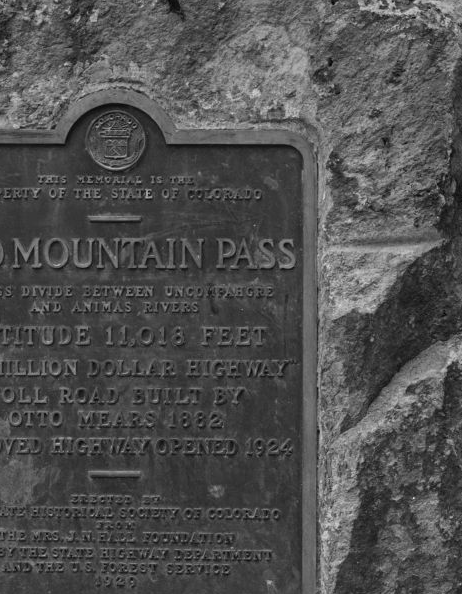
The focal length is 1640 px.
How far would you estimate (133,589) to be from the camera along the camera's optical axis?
12.9ft

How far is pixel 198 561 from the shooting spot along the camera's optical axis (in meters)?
3.95

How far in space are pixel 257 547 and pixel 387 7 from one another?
1.32 meters

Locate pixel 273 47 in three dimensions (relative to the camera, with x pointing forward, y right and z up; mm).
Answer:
(3916, 99, 587)

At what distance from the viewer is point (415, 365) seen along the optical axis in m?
3.90

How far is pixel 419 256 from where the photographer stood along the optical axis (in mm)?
3871

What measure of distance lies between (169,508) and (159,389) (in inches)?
11.5

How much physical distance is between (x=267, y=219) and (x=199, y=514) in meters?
0.73

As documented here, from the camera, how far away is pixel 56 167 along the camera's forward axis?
3937 millimetres

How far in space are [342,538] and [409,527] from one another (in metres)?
0.16

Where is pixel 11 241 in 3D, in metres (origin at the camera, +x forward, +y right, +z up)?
(3.95, -0.53, 0.13)

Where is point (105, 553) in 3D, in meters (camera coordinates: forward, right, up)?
(3.95, -0.31, -0.62)

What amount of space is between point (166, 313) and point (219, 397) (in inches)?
9.5

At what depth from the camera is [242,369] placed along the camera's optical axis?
3948 mm

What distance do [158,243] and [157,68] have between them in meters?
0.41

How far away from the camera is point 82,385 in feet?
13.0

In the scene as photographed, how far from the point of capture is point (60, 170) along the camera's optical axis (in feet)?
12.9

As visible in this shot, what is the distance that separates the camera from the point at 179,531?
3968 mm
